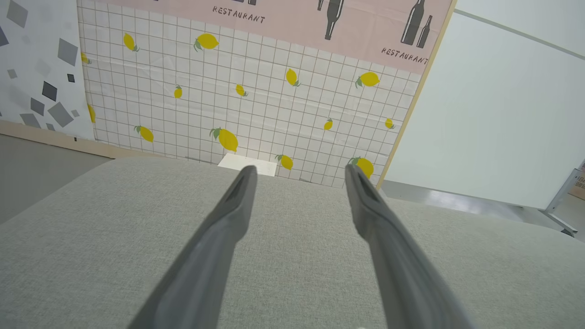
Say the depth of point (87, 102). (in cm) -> 84.2
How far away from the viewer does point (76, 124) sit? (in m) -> 0.878
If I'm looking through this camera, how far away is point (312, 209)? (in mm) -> 356
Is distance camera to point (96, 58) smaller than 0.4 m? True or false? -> False
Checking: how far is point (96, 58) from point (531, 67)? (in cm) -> 171.8
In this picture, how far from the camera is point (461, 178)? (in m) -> 1.123
